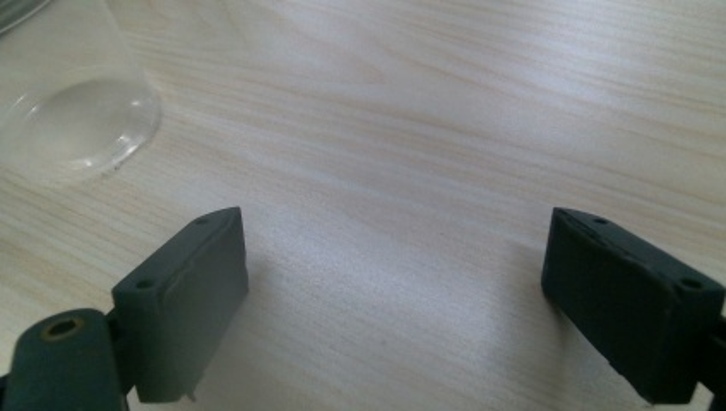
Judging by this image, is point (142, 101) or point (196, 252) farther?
point (142, 101)

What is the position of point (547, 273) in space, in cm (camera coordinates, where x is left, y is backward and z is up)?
(-4.8, -9.7, -1.7)

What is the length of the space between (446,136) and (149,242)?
0.333ft

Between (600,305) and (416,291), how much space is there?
4.5cm

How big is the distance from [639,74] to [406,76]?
91mm

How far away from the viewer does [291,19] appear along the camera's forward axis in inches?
6.28

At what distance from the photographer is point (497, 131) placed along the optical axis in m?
0.13

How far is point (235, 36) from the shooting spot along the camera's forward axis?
0.507 feet

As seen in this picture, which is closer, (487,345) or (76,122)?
(487,345)

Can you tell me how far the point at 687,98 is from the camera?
0.14 m

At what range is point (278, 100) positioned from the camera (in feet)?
0.45

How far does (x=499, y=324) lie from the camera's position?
0.328 ft

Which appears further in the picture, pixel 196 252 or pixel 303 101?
pixel 303 101

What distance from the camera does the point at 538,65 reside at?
0.480ft

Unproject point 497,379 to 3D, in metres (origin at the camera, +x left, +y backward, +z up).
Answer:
(-0.034, -0.094, -0.044)

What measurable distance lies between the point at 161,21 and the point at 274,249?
121 mm

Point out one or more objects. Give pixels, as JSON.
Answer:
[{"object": "clear plastic cup", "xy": [77, 110]}]

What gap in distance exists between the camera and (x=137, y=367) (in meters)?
0.07
